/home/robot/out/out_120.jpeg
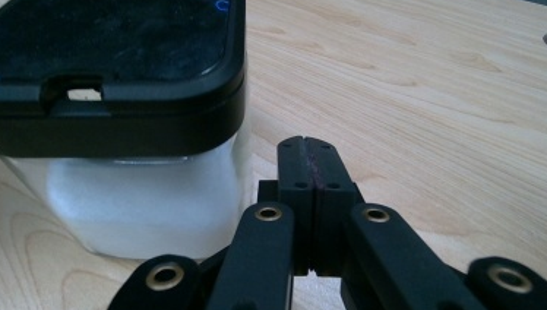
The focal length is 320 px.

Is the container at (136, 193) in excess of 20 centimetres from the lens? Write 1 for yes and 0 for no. 0
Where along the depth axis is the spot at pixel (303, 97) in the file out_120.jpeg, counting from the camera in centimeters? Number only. 21.2
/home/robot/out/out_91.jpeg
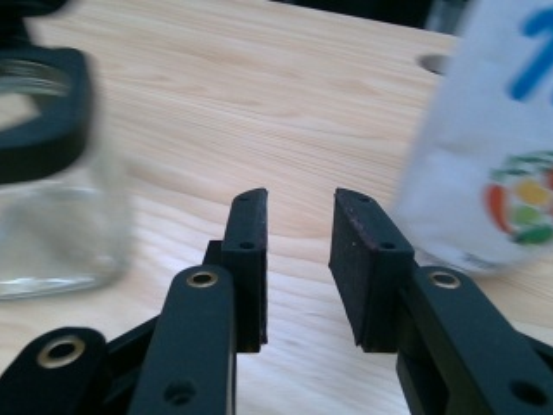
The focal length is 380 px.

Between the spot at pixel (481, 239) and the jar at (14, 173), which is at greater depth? spot at pixel (481, 239)
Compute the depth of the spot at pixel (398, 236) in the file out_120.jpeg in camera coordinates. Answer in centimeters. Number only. 6.5
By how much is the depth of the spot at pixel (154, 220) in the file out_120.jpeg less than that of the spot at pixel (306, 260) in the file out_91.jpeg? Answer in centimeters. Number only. 7.5
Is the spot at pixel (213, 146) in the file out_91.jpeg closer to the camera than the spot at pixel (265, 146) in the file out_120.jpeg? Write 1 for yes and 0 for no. 0
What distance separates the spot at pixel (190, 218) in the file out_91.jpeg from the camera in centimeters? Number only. 20.2
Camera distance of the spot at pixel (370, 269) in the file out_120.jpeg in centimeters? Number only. 6.1
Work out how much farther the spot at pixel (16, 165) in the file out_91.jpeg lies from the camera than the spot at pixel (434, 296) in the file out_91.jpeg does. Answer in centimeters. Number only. 4.6
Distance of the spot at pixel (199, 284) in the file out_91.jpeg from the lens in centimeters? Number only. 7.1
